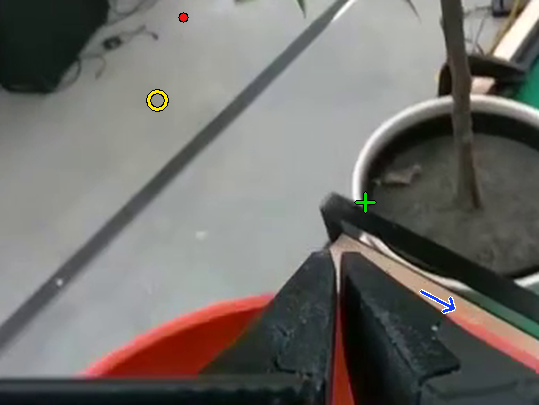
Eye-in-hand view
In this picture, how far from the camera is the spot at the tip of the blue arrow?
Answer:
231 millimeters
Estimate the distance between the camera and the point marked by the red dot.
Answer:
2256 millimeters
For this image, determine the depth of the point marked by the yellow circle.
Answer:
1970 millimeters
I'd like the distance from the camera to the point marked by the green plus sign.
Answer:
299 millimeters
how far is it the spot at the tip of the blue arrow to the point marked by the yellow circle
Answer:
1868 millimeters
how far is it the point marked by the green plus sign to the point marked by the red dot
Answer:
2170 millimeters
